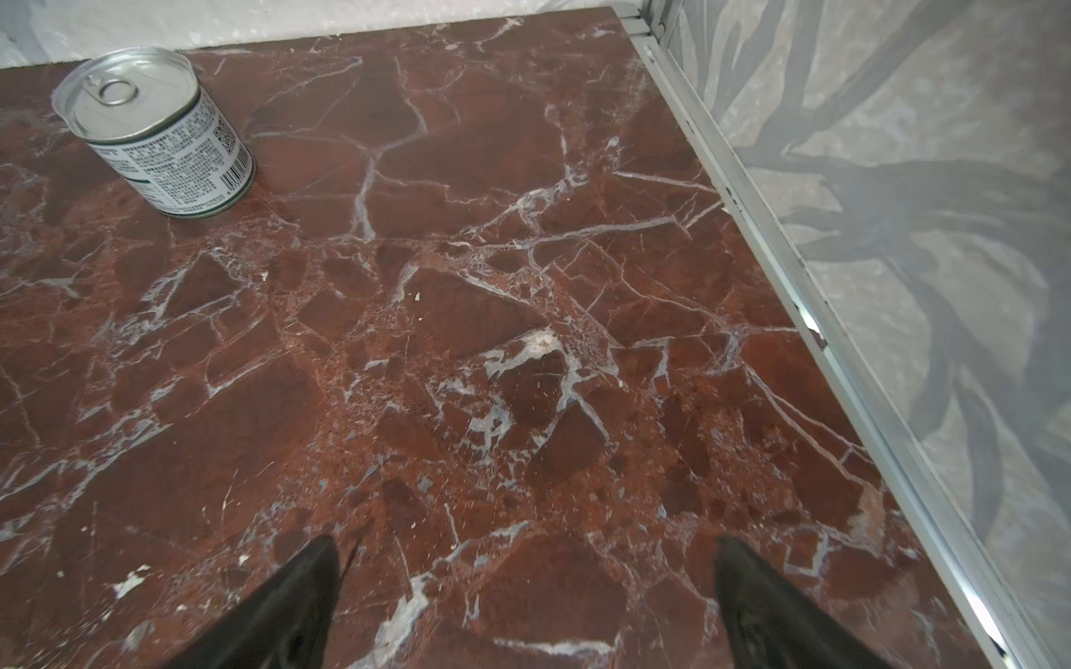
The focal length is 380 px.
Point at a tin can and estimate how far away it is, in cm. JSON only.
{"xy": [154, 130], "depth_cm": 21.6}
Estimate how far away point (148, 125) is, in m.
0.214
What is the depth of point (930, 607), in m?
0.200
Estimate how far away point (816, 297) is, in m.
0.321
